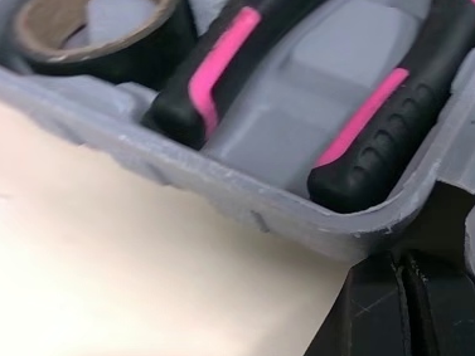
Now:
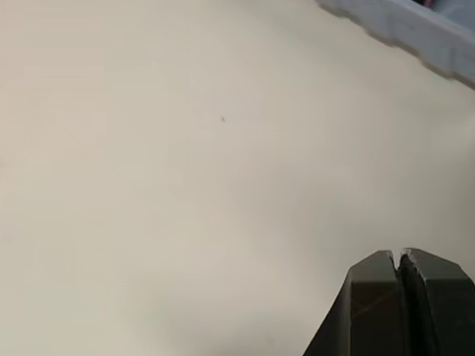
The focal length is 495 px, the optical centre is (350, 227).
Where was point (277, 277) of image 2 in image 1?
out of view
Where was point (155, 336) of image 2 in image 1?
out of view
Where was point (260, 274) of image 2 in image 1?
out of view
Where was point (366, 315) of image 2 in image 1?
on the gripper
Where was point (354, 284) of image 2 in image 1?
on the gripper
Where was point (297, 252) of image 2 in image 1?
out of view
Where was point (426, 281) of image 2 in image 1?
on the gripper
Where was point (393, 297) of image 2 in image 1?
on the gripper
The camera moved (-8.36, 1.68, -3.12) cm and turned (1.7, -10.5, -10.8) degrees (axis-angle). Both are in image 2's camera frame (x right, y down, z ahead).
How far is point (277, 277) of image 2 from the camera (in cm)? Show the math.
Same point in image 1: out of view, so can't triangulate
Depth by eye ≈ 13.0 cm
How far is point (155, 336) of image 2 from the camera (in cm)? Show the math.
Same point in image 1: out of view, so can't triangulate
Depth by eye ≈ 12.3 cm
